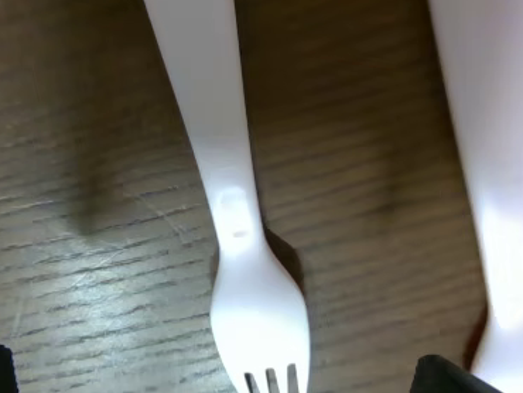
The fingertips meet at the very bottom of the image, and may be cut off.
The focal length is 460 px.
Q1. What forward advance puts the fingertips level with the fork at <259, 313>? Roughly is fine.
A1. 3 cm

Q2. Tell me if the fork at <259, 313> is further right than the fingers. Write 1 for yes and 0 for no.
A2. 1

